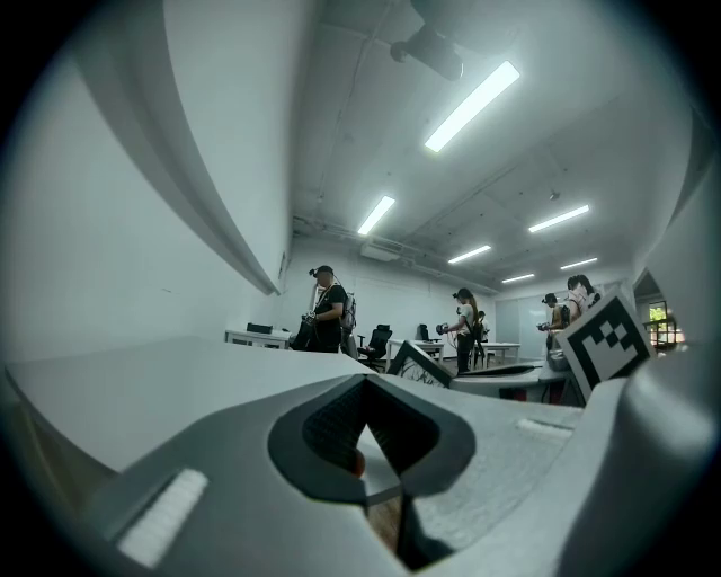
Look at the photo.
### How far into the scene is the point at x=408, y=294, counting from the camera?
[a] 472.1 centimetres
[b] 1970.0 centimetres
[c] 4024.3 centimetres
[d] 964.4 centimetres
a

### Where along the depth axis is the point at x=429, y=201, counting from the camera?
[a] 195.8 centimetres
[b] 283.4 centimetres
b

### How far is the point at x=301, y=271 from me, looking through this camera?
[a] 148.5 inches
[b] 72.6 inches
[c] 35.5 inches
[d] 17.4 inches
a

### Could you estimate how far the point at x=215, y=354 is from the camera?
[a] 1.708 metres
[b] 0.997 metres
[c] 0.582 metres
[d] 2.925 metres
c

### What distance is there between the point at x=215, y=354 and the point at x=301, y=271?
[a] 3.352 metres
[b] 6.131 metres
a

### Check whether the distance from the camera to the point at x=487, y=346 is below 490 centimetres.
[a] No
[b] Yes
b

